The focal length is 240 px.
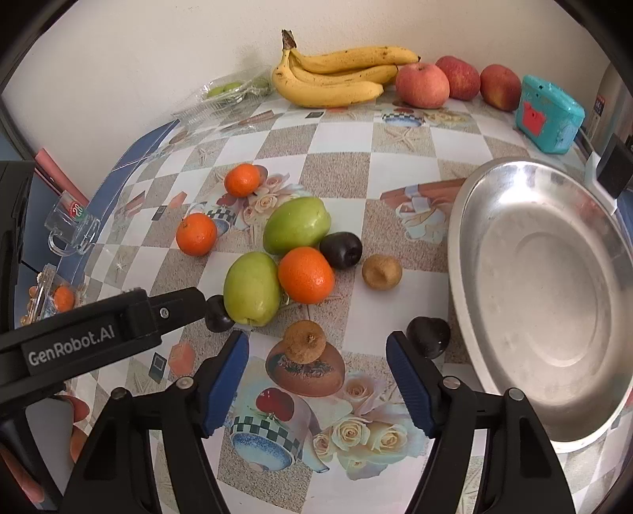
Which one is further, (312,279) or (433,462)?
(312,279)

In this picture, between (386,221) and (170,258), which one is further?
(170,258)

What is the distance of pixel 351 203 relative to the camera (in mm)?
198

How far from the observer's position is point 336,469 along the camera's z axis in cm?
11.3

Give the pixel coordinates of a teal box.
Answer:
(547,115)

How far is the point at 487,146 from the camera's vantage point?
192 millimetres

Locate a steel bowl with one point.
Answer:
(545, 292)

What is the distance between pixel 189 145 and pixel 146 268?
233mm

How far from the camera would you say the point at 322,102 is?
0.888 ft

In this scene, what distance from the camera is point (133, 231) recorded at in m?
0.272

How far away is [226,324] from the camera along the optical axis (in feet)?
0.527

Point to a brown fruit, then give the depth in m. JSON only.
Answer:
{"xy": [305, 342], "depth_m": 0.134}

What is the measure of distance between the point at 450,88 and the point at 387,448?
416 millimetres

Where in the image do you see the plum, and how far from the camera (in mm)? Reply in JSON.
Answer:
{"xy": [217, 316], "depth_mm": 158}

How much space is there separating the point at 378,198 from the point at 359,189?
20mm

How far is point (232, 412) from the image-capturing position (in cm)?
14.2

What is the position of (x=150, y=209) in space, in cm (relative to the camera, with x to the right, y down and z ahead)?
(-23.7, -9.0, 28.2)

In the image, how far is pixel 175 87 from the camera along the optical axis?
15.32 inches

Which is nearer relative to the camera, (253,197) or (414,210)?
(414,210)

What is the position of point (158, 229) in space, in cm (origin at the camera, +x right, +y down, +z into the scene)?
(-19.7, -5.4, 25.5)
